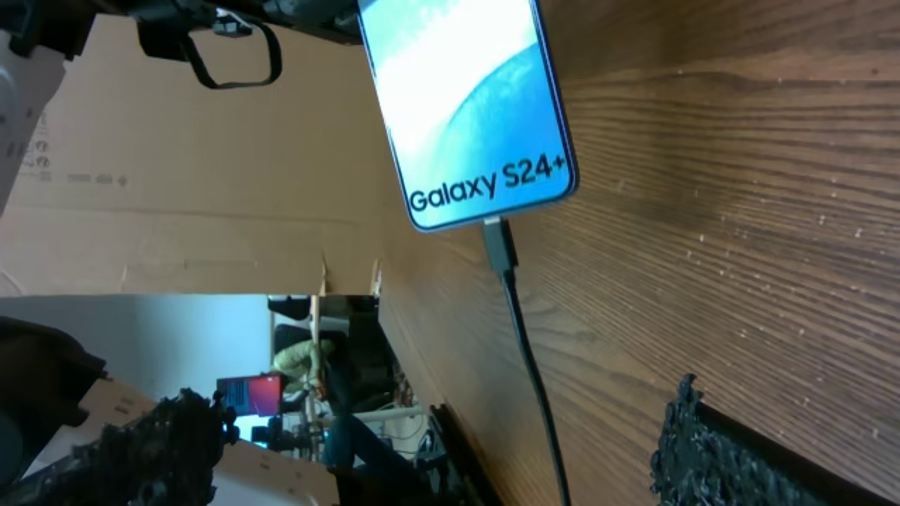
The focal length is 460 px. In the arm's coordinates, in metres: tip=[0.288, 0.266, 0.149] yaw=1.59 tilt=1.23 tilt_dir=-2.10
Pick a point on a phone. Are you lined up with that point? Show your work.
Phone: at (467, 89)
Where the gripper would land if lowered vertically: (885, 370)
Error right in the image ≈ -0.065 m
Error up in the image ≈ 0.104 m
Image right, in the arm's axes = (cos(yaw), sin(yaw)) = (cos(1.59), sin(1.59)) = (-0.019, 1.000)
Image up, in the arm's axes = (-sin(yaw), cos(yaw)) = (-1.000, -0.019)
Move = error right * image right + error up * image up = -0.065 * (-0.019, 1.000) + 0.104 * (-1.000, -0.019) = (-0.103, -0.067) m
Goal = tip + move = (0.288, 0.266) + (-0.103, -0.067) = (0.185, 0.199) m
Length of the move = sqrt((-0.103)^2 + (-0.067)^2) = 0.123 m
Lined up (within 0.02 m)? 0.123 >= 0.02, so no
